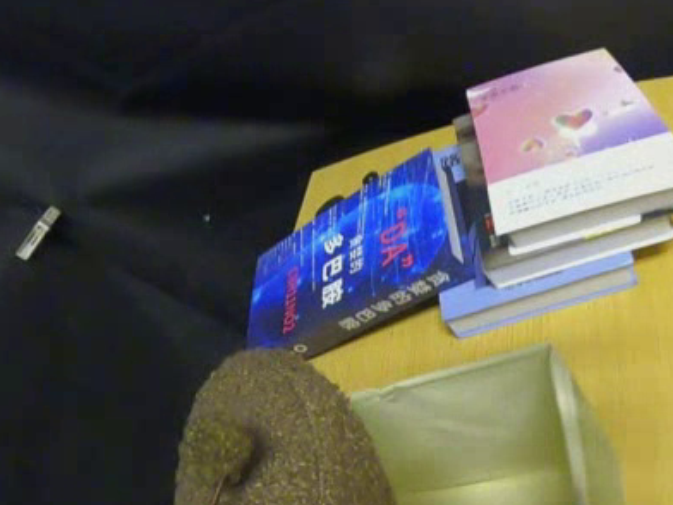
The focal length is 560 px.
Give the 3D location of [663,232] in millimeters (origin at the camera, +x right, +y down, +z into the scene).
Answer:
(250, -33, 390)

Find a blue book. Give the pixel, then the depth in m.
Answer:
(361, 249), 0.560 m

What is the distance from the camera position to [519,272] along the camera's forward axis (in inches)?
17.40

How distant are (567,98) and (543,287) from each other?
0.715ft

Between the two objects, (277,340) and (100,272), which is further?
(100,272)

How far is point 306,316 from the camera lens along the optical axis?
22.06 inches

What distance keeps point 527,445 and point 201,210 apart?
83.7 cm

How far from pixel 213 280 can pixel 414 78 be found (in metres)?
0.580

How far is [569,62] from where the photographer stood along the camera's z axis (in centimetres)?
53.6

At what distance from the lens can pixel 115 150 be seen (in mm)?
909

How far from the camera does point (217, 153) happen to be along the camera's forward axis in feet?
3.045

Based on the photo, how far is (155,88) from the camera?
0.813 m

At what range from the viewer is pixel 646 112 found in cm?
41.8

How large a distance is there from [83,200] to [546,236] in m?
0.825

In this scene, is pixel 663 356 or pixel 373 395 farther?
pixel 663 356

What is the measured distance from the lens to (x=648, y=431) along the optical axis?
33.5 centimetres

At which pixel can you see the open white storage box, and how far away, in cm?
[584, 498], 18.0 cm

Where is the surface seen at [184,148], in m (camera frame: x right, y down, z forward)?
(-0.251, -0.211, 0.922)

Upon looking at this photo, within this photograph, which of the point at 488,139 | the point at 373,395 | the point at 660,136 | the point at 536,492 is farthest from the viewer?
the point at 488,139
